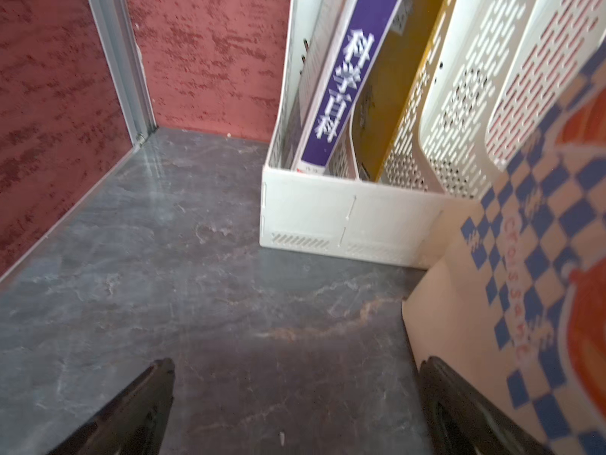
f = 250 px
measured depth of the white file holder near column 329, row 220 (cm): 24
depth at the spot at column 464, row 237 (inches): 7
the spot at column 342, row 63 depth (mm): 195
